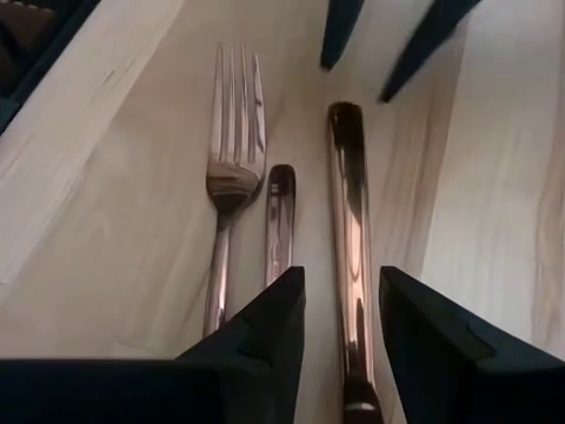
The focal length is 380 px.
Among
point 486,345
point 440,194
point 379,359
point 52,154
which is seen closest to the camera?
point 486,345

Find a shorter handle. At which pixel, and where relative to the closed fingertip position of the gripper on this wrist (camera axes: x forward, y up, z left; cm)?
[280,212], offset (3.6, 1.9, 1.8)

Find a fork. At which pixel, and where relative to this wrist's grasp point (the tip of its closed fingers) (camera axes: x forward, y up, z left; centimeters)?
(233, 130), offset (5.4, 5.3, 3.8)

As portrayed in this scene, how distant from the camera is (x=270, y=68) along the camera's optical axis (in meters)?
0.175

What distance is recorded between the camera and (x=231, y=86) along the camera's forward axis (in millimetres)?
173

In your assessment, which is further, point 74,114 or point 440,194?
point 74,114

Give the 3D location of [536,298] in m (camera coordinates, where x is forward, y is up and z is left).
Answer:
(0.123, -0.029, -0.086)

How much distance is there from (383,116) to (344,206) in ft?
0.153

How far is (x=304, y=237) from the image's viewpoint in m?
0.140

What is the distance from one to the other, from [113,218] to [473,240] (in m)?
0.135

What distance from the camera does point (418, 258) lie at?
0.436ft

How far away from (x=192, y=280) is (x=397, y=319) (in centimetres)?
7.7

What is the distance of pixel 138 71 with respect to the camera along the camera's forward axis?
18.1cm

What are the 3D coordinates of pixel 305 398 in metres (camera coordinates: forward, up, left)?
(0.118, -0.058, -0.007)

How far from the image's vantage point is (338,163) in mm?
149

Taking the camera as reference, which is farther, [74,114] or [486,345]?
[74,114]

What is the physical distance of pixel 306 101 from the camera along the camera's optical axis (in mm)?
166

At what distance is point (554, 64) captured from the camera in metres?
0.162

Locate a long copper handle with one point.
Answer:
(344, 201)

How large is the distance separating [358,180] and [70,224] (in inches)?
4.41
